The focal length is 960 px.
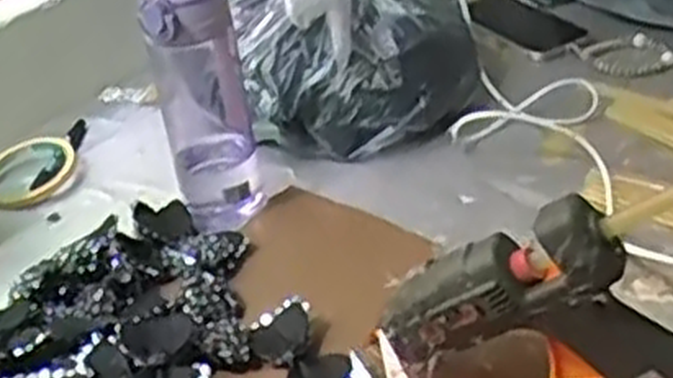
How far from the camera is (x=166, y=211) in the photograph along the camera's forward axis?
2.587 feet

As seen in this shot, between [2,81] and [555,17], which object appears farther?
[555,17]

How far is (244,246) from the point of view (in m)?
0.75

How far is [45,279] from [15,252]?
0.10 metres

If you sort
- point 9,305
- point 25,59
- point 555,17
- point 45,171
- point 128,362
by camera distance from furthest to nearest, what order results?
1. point 555,17
2. point 25,59
3. point 45,171
4. point 9,305
5. point 128,362

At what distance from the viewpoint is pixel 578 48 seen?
3.254 ft

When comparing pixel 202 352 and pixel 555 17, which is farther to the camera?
pixel 555 17

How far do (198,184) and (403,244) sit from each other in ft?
0.59

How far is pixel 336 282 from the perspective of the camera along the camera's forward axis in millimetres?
714

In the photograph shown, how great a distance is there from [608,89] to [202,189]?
1.279ft

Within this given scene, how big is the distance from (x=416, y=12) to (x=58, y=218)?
37.2 cm

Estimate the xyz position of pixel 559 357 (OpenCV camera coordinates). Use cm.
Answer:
(13.1, 9.9, 56.9)

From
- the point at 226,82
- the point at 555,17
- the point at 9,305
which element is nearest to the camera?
the point at 9,305

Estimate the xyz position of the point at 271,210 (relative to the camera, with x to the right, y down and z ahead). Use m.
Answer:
(-0.055, 0.018, 0.809)

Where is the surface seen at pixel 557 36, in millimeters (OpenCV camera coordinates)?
(252, -174, 1101)

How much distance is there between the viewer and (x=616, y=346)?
538 millimetres

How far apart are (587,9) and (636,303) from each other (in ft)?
1.66

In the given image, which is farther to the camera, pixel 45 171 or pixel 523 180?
pixel 45 171

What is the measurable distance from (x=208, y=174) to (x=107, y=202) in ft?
0.38

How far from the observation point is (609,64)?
973mm

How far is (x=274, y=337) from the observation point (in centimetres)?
66.0

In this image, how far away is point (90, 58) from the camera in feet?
3.44

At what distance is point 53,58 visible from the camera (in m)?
1.01
